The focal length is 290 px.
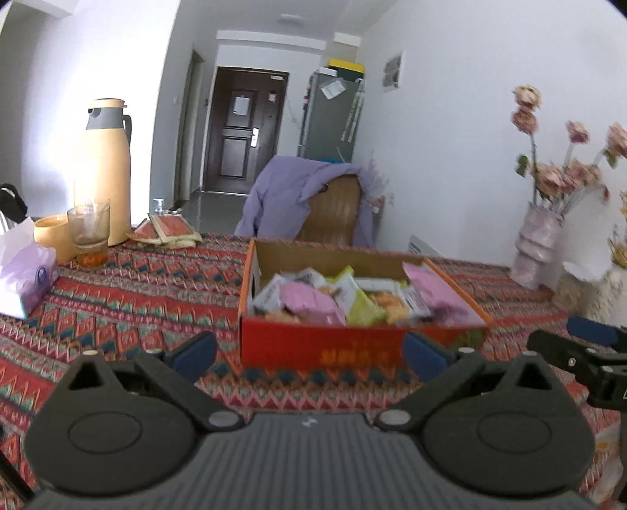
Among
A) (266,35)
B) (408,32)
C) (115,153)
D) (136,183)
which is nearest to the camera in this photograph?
(115,153)

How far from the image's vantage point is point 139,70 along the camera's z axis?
193.1 cm

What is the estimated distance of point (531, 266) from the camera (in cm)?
67.6

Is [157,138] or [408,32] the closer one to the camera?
[408,32]

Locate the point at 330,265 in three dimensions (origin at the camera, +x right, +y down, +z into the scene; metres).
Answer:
(0.037, 0.008, 0.522)

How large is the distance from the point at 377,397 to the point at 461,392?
25.4cm

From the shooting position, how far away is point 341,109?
9.259 feet

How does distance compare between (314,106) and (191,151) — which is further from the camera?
(191,151)

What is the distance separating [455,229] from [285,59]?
415.1 cm

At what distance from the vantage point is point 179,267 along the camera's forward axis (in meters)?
0.494

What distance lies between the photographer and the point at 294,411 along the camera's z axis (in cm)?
26.3

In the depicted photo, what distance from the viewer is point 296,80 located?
4.066 m

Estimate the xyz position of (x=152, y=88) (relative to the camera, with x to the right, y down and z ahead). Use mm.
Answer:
(-1436, -1574, 2045)

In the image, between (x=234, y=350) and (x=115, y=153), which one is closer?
(x=234, y=350)

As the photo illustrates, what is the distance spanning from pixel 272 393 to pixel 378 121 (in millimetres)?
2560

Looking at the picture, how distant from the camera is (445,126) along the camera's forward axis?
1363 millimetres

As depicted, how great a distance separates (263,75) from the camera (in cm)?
399.0

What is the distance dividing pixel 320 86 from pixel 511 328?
298.5cm

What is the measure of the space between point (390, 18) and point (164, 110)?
238.1cm

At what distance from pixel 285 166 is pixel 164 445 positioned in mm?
1271

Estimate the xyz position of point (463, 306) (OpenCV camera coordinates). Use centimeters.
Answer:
(21.1, 6.2, 36.2)

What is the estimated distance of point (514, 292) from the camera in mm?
642

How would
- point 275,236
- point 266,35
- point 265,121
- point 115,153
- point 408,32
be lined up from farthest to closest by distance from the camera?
1. point 265,121
2. point 266,35
3. point 408,32
4. point 275,236
5. point 115,153
